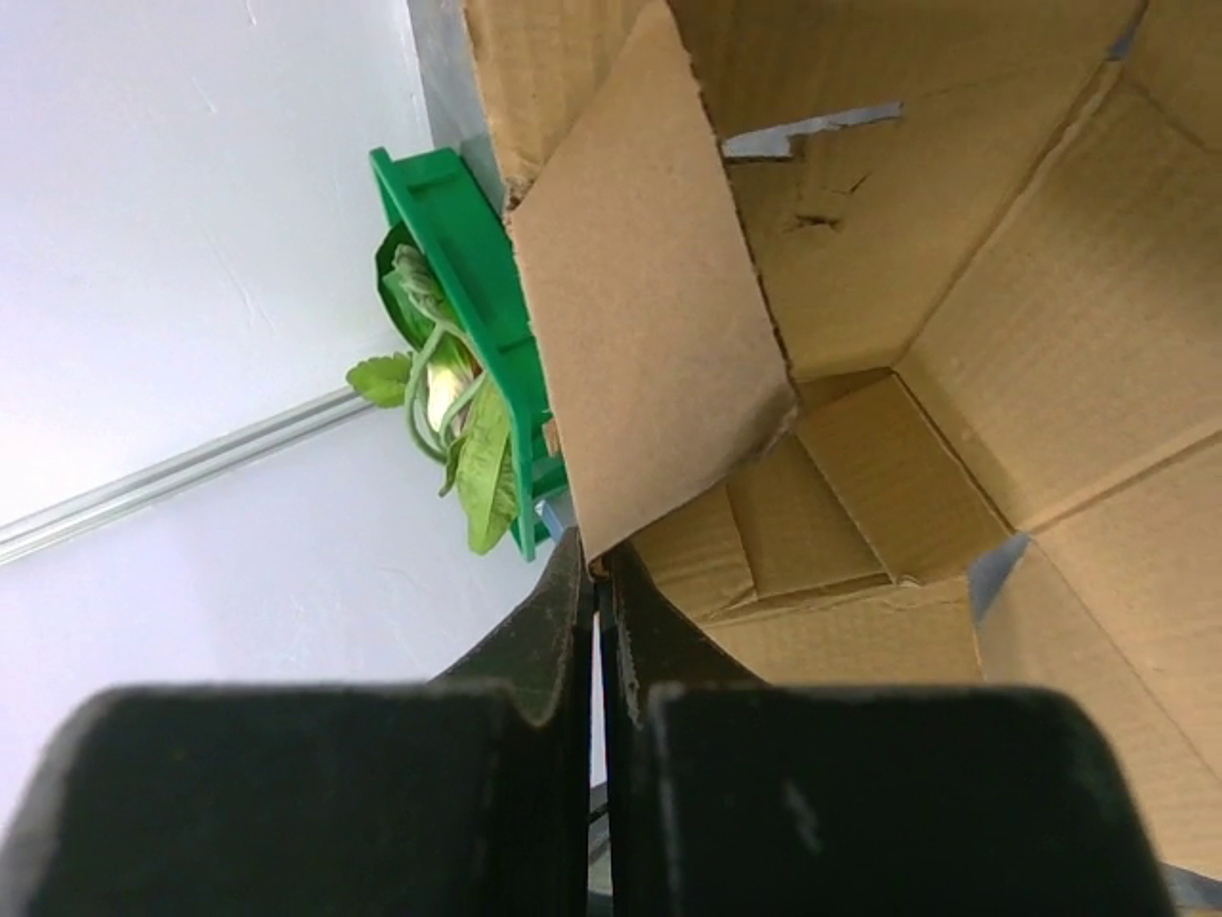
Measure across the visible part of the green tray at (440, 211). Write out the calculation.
True size ≈ 28.7 cm
Opposite edges: (394, 161), (564, 490)
Size in pixels = √((564 − 394)² + (490 − 161)²) = 370 px
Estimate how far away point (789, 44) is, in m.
0.117
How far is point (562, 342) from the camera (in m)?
0.117
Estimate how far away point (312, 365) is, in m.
0.843
